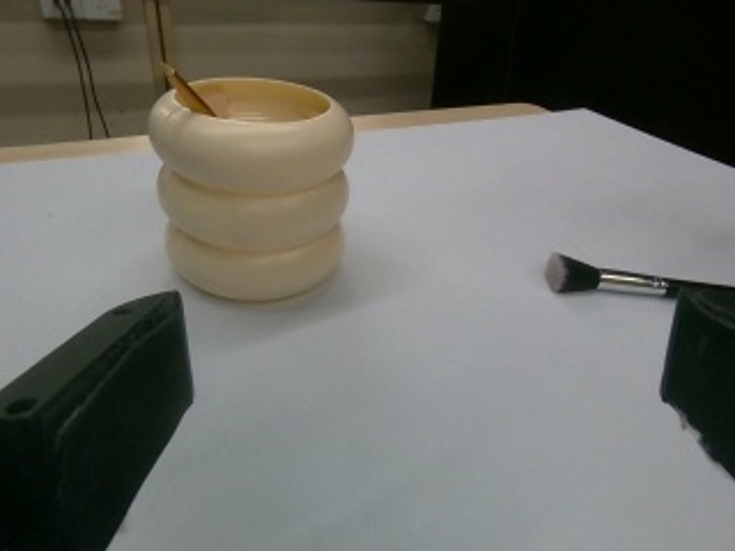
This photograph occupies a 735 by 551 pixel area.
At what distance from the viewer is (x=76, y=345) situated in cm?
6.8

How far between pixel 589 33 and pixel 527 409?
1297 millimetres

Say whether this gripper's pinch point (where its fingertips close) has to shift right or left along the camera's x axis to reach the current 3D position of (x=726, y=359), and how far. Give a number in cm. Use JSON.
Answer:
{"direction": "right", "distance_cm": 3.9}

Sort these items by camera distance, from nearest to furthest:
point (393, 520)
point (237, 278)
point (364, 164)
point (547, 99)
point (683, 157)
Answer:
point (393, 520), point (237, 278), point (364, 164), point (683, 157), point (547, 99)

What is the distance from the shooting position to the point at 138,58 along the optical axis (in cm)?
132.1

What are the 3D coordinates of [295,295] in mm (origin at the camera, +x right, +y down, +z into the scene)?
(-41, 11, 284)

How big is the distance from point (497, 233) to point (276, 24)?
1.38 meters

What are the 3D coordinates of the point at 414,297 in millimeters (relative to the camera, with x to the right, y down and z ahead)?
(28, 13, 295)

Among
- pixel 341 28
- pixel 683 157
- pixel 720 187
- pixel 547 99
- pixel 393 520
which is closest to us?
pixel 393 520

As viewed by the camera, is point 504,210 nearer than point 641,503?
No

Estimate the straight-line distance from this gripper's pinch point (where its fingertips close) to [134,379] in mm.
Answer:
62

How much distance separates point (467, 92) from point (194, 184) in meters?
1.44

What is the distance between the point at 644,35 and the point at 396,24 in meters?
0.86

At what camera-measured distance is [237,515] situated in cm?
17.8

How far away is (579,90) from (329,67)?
79.7 centimetres

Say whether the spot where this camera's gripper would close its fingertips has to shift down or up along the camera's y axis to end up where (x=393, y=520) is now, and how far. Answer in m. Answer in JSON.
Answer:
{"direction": "down", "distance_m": 0.083}

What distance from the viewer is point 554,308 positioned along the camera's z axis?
0.980 ft

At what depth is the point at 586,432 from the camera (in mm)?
224

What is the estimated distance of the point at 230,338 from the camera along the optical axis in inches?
9.89

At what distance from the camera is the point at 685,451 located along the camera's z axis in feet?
0.72

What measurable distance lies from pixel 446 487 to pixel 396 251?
0.17m

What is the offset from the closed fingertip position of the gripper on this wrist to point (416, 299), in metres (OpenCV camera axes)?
(0.017, 0.007, 0.180)

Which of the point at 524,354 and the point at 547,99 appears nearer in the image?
the point at 524,354

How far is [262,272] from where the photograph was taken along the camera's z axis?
0.26 metres

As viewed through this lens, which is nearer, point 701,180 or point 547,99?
point 701,180

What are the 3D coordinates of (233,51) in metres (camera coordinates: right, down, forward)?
(-0.394, -0.658, 1.464)

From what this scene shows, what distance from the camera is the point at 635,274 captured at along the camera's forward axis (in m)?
0.32
